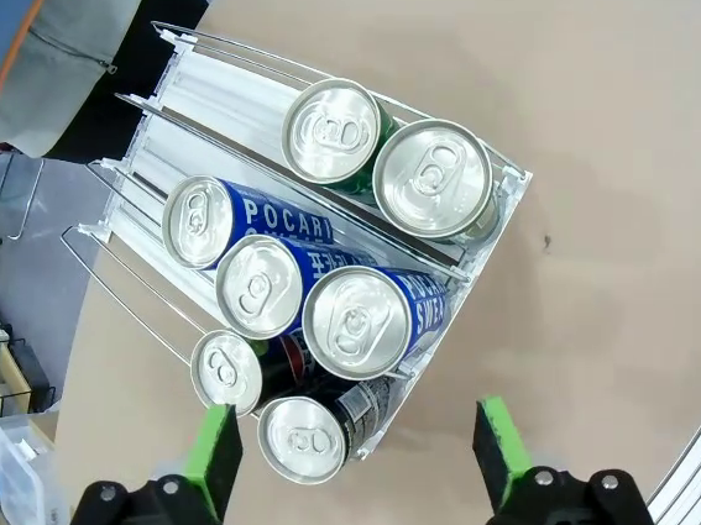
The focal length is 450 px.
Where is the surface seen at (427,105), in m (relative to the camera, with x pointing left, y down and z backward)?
(-0.059, -0.123, -0.330)

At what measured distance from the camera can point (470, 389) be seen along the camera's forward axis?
12.50 inches

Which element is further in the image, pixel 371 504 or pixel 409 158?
pixel 371 504

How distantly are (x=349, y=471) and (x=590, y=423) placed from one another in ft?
0.660

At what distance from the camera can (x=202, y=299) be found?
0.400 meters

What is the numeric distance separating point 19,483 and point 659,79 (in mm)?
2085

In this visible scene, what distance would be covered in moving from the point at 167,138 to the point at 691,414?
53.2 cm

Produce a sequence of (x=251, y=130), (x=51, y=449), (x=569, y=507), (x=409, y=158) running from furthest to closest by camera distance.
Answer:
(x=51, y=449) → (x=251, y=130) → (x=409, y=158) → (x=569, y=507)

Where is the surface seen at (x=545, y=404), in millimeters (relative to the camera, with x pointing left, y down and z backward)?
(-145, 105, -297)

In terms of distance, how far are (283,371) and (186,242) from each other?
0.301 ft

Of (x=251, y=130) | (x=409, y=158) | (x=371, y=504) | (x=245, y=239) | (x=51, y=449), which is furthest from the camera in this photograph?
(x=51, y=449)

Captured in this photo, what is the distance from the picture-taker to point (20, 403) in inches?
66.14

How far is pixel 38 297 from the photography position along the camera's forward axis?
1901mm

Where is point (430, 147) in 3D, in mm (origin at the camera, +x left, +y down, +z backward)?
(-34, -50, -185)

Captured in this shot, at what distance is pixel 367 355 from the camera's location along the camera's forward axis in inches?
7.76

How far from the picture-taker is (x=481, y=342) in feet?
1.033

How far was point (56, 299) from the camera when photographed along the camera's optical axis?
1.838 meters

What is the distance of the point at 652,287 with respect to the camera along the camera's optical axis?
27.0 cm

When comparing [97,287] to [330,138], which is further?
[97,287]

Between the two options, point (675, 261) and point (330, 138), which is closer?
point (330, 138)

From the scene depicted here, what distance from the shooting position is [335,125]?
0.664ft

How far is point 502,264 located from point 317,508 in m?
0.268

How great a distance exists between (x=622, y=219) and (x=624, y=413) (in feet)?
0.472
